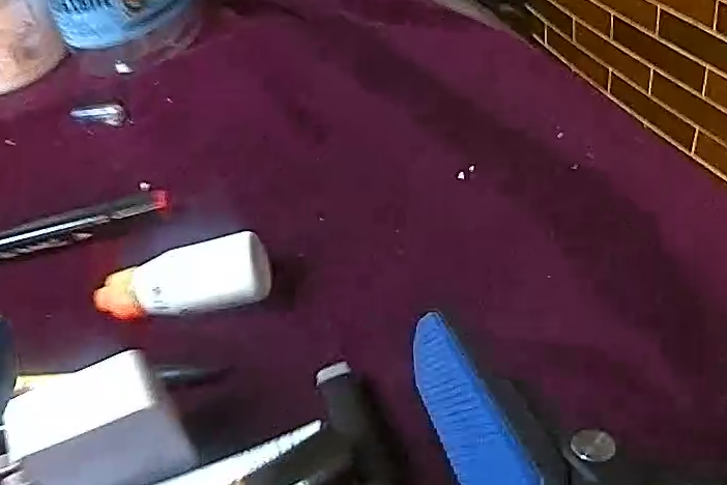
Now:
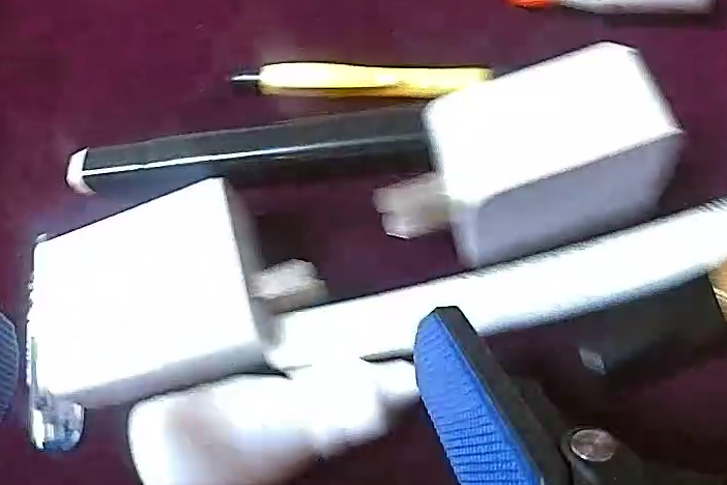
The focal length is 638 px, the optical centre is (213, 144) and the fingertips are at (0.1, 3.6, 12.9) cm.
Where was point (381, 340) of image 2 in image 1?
out of view
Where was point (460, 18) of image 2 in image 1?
[85, 332]
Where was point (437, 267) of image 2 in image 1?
out of view
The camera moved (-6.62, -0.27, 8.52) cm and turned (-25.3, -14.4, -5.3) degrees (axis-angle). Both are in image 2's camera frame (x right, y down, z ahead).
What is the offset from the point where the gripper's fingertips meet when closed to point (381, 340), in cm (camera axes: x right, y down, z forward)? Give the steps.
Match in image 1: out of view, so can't triangulate
Estimated depth ~ 13.8 cm
Right of the camera ~ 3.9 cm
Down from the camera ~ 4.5 cm
Offset = (right, down, depth) - fingertips = (3.9, 4.5, 13.8) - (0.1, 3.6, 12.9) = (3.8, 0.9, 0.9) cm
Is that point where the fingertips would close? maybe
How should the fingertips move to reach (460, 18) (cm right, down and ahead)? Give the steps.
Match in image 1: (85, 332)
Lens distortion: too large to triangulate
Estimated depth ~ 19.0 cm
Right of the camera ~ 7.9 cm
Down from the camera ~ -4.0 cm
Offset = (right, down, depth) - fingertips = (7.9, -4.0, 19.0) - (0.1, 3.6, 12.9) = (7.8, -7.6, 6.1) cm
Is that point where the fingertips would close? no
